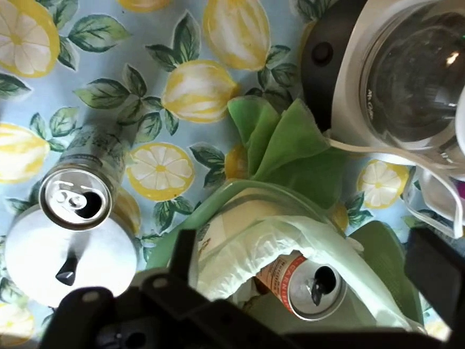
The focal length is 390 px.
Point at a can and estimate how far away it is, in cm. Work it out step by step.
Pixel: (81, 183)
Edge pixels: (55, 165), (119, 185)
Size in the image = √((119 - 55)² + (185 - 165)²) = 67 px
True size ≈ 5.1 cm
Distance from the camera = focal length × true size / size in the image = 390 × 5.1 / 67 = 29.7 cm
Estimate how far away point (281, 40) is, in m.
0.421
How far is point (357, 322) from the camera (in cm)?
33.8
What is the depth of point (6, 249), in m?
0.458
